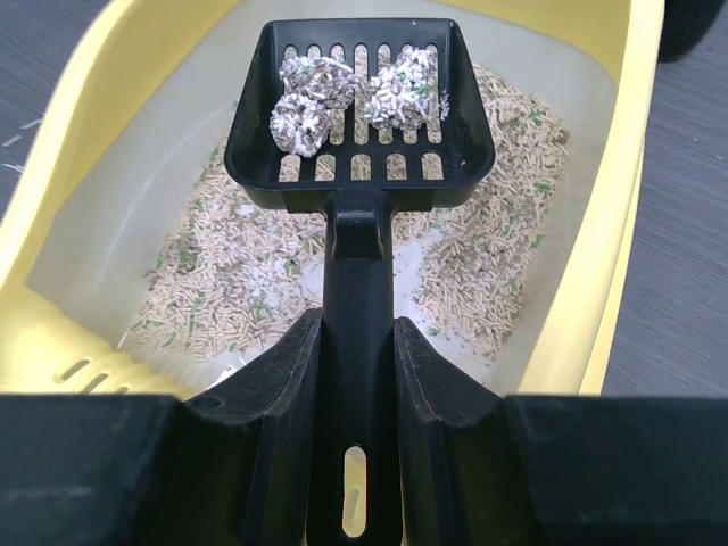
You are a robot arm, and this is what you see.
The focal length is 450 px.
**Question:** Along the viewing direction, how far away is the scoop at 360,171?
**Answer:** 19.9 cm

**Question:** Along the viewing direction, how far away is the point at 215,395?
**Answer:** 8.1 cm

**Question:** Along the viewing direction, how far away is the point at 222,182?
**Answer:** 32.0 cm

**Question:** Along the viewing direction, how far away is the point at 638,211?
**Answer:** 31.2 cm

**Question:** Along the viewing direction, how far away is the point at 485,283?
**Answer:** 28.7 cm

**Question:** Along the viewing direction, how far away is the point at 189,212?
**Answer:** 30.9 cm

